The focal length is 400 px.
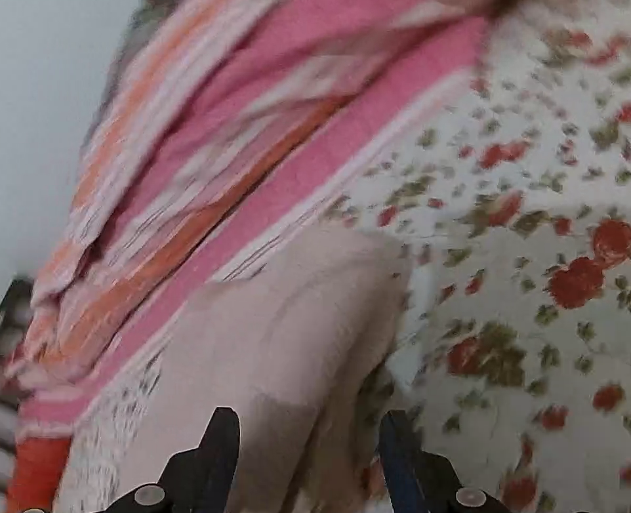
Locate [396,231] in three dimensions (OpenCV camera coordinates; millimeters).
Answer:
(48, -15, 237)

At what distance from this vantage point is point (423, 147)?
264 millimetres

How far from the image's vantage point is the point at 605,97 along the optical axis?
157 millimetres

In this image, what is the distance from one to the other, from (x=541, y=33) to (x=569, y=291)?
0.703 ft

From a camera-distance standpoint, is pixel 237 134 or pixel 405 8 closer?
pixel 405 8

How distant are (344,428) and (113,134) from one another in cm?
42.8

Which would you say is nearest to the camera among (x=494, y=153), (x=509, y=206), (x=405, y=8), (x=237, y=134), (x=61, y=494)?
(x=509, y=206)

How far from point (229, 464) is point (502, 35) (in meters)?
0.338

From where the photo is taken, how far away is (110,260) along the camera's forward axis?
1.674 feet

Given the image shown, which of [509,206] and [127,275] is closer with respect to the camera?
[509,206]

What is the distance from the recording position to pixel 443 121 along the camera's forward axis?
0.259 meters

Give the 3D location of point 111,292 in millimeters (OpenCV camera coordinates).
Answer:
(-302, 45, 544)

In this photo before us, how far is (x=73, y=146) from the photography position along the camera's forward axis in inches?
27.29

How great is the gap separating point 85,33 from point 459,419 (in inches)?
28.12

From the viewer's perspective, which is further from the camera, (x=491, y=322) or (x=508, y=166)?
(x=508, y=166)

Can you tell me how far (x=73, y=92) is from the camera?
1.956 ft

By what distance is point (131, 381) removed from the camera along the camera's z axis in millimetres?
526

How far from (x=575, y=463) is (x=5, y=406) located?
4.419 ft

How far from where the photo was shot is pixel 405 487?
81 mm

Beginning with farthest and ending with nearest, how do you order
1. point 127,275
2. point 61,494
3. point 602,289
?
point 61,494, point 127,275, point 602,289

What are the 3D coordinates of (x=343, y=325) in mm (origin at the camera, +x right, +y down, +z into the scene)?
(12, 28, 164)

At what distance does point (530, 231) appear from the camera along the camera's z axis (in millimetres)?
159

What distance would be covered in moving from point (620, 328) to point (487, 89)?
0.196m
